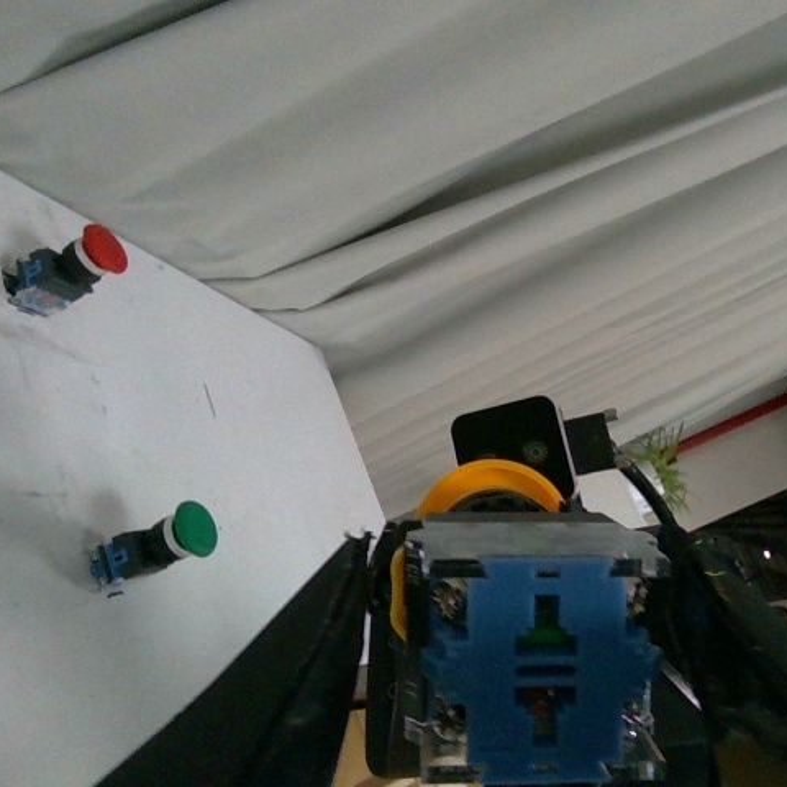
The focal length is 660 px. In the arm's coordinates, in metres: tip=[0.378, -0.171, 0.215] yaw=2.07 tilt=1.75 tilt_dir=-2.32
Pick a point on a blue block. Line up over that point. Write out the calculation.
Blue block: pixel (538, 656)
Going straight down, the gripper lands at: (514, 539)
Error right in the picture ~ 0.011 m
Error up in the picture ~ -0.015 m
Picture right, in the arm's axes = (cos(yaw), sin(yaw)) = (cos(2.07), sin(2.07)) = (-0.479, 0.878)
Picture up, in the arm's axes = (-sin(yaw), cos(yaw)) = (-0.878, -0.479)
Move = error right * picture right + error up * picture up = 0.011 * (-0.479, 0.878) + (-0.015) * (-0.878, -0.479) = (0.008, 0.017) m
Goal = tip + move = (0.378, -0.171) + (0.008, 0.017) = (0.386, -0.154) m
Distance to move = sqrt(0.008**2 + 0.017**2) = 0.019 m
Lined up before the move (within 0.02 m)? 0.019 < 0.02, so yes
